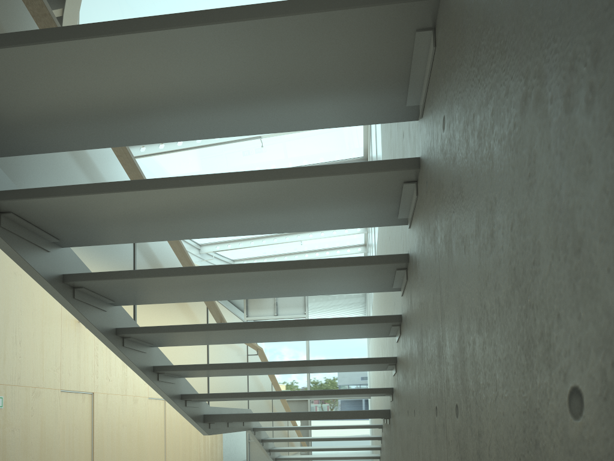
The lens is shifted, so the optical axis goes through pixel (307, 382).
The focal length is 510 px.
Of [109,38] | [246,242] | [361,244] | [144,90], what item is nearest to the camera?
[109,38]

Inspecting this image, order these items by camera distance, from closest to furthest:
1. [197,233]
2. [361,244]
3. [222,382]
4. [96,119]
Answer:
[96,119] → [197,233] → [222,382] → [361,244]

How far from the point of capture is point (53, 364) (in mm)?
7453

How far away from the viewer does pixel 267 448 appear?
686 cm

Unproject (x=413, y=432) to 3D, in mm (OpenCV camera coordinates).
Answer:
(448, 207, 2143)

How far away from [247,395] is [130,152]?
1.68 metres

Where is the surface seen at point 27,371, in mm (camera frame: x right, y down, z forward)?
(-3767, -152, 6874)

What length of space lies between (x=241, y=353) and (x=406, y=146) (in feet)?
12.6

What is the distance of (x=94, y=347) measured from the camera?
339 inches

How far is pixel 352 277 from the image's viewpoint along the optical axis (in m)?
2.28

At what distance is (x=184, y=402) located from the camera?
374 centimetres

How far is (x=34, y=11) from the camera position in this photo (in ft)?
6.53

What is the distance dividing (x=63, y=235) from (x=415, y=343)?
1511 millimetres

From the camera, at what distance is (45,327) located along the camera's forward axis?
287 inches

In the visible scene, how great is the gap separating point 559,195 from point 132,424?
1015 centimetres

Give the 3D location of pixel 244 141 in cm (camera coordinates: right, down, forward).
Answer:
(-101, -391, 827)

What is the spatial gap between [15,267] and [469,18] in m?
7.18

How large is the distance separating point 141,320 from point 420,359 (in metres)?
1.95

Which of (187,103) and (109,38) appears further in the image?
(187,103)

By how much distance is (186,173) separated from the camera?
29.9ft

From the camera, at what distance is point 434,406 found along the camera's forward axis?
1.47m

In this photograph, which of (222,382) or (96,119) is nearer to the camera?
(96,119)

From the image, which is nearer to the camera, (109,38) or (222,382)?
(109,38)
